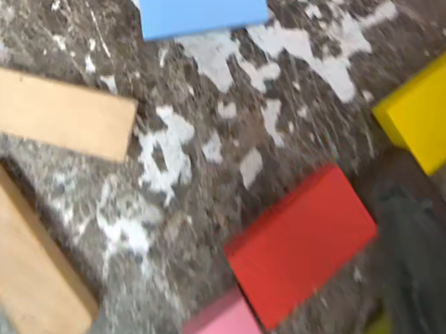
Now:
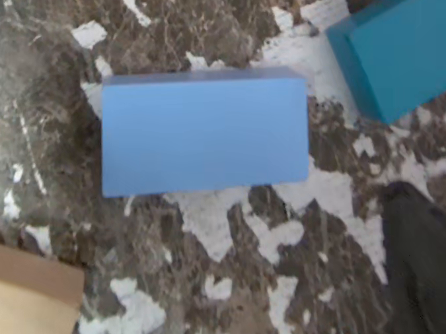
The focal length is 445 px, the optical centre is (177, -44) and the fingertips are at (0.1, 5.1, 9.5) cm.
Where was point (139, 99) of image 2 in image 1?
out of view
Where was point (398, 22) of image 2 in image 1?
out of view
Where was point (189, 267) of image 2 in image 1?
[206, 97]
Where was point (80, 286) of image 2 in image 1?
[136, 109]
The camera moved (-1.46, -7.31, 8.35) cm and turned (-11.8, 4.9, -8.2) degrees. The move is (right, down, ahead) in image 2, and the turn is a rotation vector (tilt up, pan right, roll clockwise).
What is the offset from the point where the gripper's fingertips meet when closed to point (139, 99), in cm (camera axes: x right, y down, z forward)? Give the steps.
Same point in image 1: out of view, so can't triangulate
Depth ≈ 12.6 cm
Right of the camera ≈ -1.1 cm
Down from the camera ≈ 3.8 cm
Offset = (right, down, depth) − fingertips = (-1.1, 3.8, 12.6) − (0.1, 5.1, 9.5) = (-1.2, -1.3, 3.1) cm
Would closing now pinch that exact spot? no
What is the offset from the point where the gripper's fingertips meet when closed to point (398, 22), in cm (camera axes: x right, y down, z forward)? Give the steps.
Same point in image 1: out of view, so can't triangulate
Depth ≈ 13.9 cm
Right of the camera ≈ 6.9 cm
Down from the camera ≈ 1.9 cm
Offset = (right, down, depth) − fingertips = (6.9, 1.9, 13.9) − (0.1, 5.1, 9.5) = (6.8, -3.2, 4.4) cm
Would closing now pinch that exact spot? no
